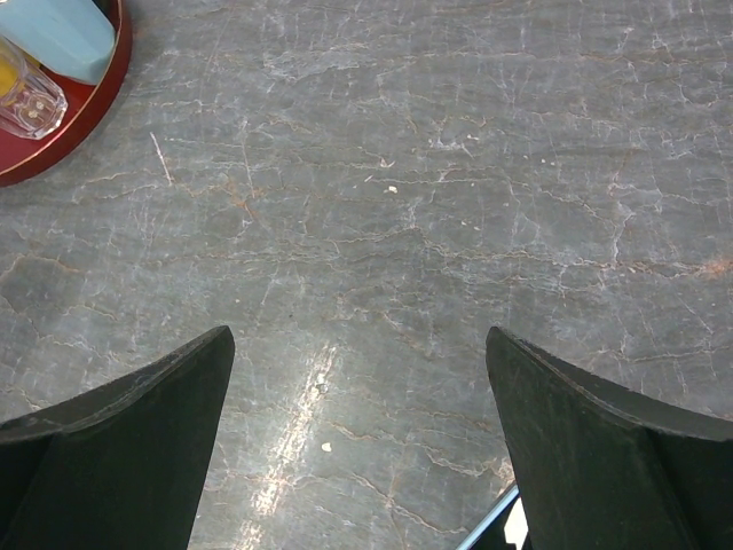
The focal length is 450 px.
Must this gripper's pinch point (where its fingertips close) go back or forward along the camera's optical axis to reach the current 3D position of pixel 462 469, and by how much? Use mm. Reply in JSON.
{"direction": "forward", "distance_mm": 147}

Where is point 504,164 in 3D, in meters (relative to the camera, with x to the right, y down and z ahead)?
(0.109, -0.087, 0.347)

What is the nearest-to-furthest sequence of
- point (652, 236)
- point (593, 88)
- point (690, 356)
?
point (690, 356), point (652, 236), point (593, 88)

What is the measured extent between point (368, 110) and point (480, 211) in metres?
0.14

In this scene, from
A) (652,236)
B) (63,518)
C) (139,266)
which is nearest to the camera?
(63,518)

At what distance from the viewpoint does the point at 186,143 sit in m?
0.42

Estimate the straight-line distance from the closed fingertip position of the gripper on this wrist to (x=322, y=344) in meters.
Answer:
0.20

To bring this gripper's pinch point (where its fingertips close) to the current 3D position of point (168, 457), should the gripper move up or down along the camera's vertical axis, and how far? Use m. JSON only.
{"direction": "down", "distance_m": 0.021}

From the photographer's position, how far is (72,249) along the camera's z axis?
1.382ft

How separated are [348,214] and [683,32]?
29.5 centimetres

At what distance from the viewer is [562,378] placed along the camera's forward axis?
99 millimetres

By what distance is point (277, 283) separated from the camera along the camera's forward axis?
14.29 inches

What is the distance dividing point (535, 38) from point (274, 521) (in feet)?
1.41

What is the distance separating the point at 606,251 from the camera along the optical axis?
31.2 centimetres

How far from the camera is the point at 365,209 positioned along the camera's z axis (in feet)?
1.19

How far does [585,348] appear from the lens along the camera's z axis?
0.30m

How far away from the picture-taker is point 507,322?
0.31 metres

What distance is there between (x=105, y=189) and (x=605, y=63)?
457 mm

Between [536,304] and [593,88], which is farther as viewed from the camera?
[593,88]

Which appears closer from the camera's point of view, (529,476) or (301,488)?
(529,476)

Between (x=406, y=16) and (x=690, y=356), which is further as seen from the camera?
(x=406, y=16)

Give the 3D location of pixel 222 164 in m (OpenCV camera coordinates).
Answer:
(-0.129, -0.102, 0.408)

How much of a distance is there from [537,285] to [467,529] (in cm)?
16.9

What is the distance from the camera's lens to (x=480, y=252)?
1.090 feet

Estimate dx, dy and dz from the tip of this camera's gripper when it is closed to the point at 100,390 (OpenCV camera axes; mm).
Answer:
(-55, 4, -54)

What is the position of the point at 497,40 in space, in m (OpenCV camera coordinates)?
(0.113, -0.200, 0.378)

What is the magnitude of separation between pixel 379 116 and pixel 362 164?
0.05 metres
